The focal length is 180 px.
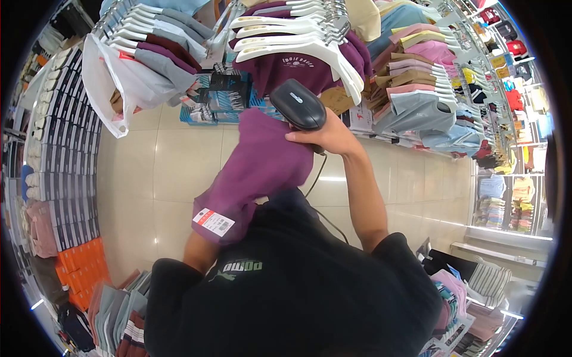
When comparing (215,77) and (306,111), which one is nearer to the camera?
(306,111)

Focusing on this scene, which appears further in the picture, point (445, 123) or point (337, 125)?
point (445, 123)

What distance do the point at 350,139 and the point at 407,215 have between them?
6.349 ft

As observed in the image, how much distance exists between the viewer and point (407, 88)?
52.6 centimetres

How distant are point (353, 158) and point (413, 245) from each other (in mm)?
2270

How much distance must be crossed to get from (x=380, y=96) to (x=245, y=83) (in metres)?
0.747

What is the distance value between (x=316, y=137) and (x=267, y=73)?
1.416 feet

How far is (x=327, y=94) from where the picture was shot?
84.9cm

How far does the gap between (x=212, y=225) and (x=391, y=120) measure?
2.739 ft

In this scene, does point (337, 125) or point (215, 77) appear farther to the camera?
point (215, 77)

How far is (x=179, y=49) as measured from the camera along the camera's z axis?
1.232ft

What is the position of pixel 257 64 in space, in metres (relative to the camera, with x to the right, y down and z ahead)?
(-0.078, -0.393, 0.548)

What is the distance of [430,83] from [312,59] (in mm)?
509

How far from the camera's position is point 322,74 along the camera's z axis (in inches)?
22.37

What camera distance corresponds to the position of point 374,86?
2.639 feet

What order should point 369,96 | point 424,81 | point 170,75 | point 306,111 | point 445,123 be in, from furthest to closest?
point 369,96, point 445,123, point 424,81, point 170,75, point 306,111

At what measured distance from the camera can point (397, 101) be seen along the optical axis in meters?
0.549

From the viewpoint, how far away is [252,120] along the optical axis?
32.1 centimetres

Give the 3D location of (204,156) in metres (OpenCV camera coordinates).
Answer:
(-0.645, -0.182, 1.470)

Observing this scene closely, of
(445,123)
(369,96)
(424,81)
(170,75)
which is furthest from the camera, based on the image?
(369,96)

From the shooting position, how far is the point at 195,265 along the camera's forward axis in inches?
14.11

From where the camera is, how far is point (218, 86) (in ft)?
3.029

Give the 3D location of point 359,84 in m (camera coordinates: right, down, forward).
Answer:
(0.233, -0.273, 0.447)
